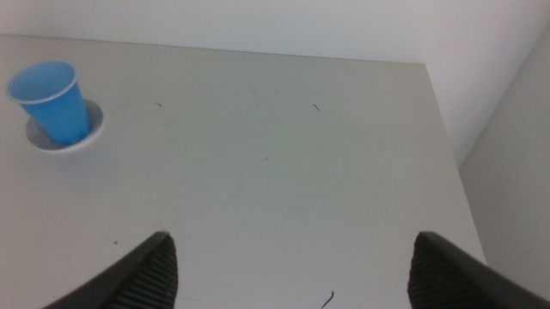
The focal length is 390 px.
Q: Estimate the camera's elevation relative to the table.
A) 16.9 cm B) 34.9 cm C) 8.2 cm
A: B
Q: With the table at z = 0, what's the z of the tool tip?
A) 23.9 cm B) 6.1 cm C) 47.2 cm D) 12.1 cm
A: A
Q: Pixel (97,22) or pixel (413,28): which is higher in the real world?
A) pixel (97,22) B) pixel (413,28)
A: B
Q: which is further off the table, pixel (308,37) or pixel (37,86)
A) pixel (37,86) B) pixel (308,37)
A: A
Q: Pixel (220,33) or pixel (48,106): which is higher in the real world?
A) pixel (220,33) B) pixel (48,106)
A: B
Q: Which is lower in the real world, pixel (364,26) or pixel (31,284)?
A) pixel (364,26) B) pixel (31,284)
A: B
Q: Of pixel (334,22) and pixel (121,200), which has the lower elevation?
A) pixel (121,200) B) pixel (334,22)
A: A
